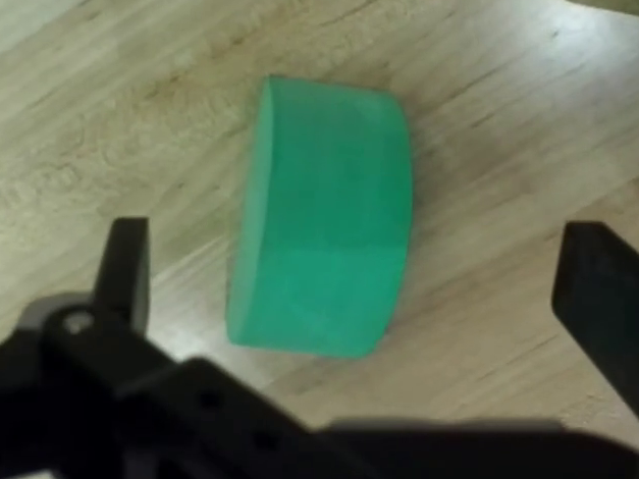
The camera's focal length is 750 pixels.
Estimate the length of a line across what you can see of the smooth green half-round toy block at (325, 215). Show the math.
Physical size ≈ 7.4 cm
Edge pixels: (304, 353), (346, 86)
Size in pixels = √((346 − 304)² + (353 − 86)²) = 270 px
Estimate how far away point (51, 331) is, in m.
0.11
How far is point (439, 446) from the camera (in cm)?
9.1
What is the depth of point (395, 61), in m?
0.23
